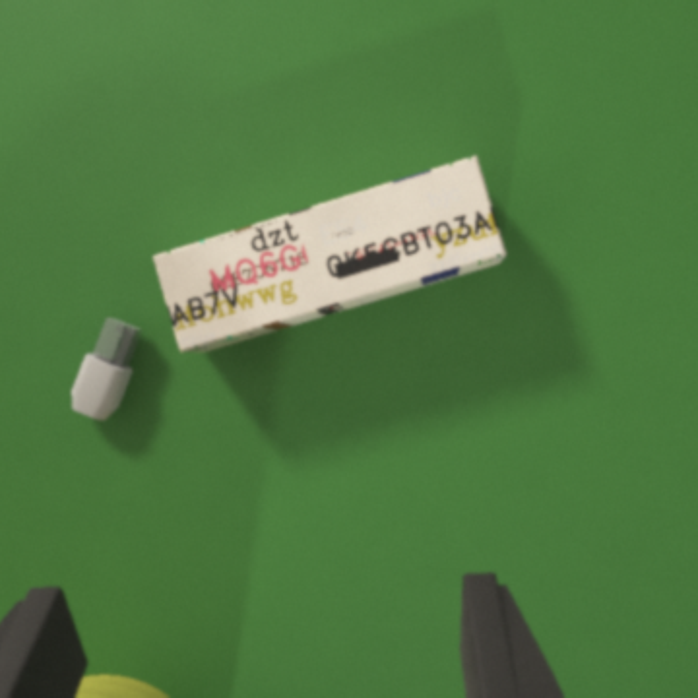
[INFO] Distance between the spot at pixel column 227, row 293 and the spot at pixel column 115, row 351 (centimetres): 5.2 cm
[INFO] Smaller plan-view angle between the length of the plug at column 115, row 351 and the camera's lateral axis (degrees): 68 deg
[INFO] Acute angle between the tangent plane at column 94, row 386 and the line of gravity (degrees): 90 deg
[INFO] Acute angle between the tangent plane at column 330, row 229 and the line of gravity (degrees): 90 deg
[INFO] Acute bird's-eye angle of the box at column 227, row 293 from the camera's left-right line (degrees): 16 deg
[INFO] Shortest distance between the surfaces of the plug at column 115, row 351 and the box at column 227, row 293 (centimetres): 1.9 cm
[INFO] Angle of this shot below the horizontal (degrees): 84 deg
